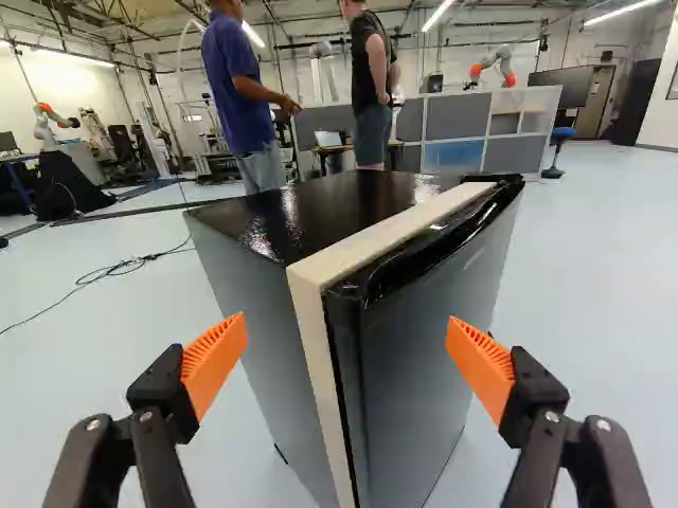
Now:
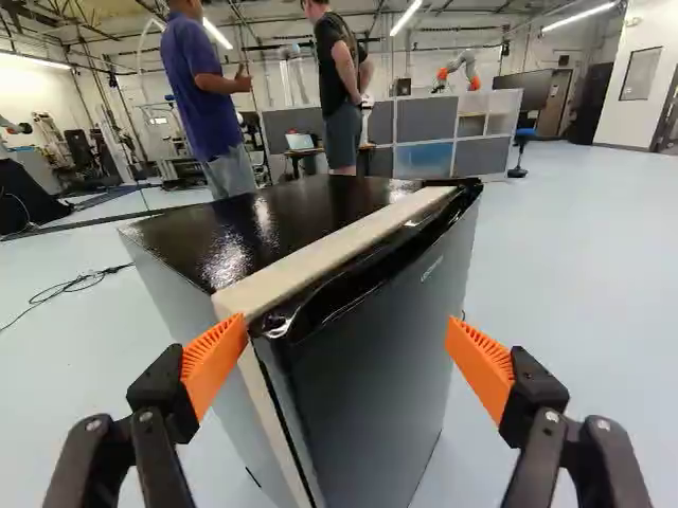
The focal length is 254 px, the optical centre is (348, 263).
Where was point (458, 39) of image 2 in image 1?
[492, 34]
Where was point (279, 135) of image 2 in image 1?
[308, 133]
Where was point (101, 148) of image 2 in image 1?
[141, 143]
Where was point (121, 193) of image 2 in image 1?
[159, 185]
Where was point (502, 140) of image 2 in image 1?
[537, 138]
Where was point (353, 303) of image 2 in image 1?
[409, 280]
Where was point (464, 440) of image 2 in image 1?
[487, 438]
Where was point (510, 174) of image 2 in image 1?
[544, 174]
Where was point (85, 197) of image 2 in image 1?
[126, 188]
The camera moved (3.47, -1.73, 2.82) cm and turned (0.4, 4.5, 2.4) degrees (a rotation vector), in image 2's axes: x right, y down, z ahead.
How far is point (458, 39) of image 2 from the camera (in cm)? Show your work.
In image 1: (492, 34)
Lens distortion: small
Corrected for the turn = (492, 34) rotated by (-0.4, -4.5, -2.4) degrees = (457, 41)
Parallax in y = 41 - 39 = 2 px, too small to triangulate
Depth by eye ~ 673.6 cm
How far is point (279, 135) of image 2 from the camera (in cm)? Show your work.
In image 1: (308, 133)
Lens distortion: small
Corrected for the turn = (308, 133) rotated by (-0.4, -4.5, -2.4) degrees = (282, 135)
Parallax in x = 282 - 279 = 3 px, too small to triangulate
Depth by eye ~ 300.2 cm
